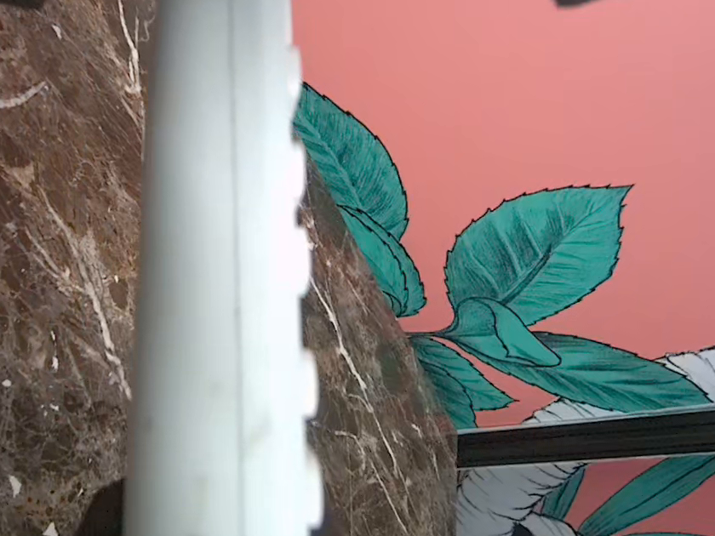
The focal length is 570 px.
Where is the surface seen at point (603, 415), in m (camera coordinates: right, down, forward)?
(0.284, 0.162, 0.840)

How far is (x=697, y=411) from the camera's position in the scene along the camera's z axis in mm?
808

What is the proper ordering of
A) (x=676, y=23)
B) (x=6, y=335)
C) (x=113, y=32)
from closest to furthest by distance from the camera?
1. (x=6, y=335)
2. (x=113, y=32)
3. (x=676, y=23)

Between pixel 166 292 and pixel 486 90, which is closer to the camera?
pixel 166 292

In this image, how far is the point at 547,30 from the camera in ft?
1.926

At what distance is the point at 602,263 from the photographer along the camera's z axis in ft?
2.365

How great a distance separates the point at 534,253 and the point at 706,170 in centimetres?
16.8

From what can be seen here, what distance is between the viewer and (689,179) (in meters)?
0.658

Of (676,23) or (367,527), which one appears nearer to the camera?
(367,527)

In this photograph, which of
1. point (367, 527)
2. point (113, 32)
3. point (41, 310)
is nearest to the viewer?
point (41, 310)

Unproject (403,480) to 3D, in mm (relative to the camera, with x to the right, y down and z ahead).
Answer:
(35, 196, 638)

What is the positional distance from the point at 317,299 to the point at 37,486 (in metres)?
0.334

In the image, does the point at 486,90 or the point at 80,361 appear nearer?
the point at 80,361

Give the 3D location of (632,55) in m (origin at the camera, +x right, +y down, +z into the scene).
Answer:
(0.242, -0.188, 0.596)

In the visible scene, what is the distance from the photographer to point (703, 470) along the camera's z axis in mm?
789

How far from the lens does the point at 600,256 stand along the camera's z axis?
71.6cm

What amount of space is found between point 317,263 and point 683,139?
363 mm

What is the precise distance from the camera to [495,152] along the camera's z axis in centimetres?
66.2

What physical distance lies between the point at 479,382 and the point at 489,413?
53 millimetres

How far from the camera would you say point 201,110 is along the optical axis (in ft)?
0.204

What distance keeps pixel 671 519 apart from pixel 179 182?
2.679ft

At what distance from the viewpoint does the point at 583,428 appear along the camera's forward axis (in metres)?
0.845

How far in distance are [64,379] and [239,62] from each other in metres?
0.256
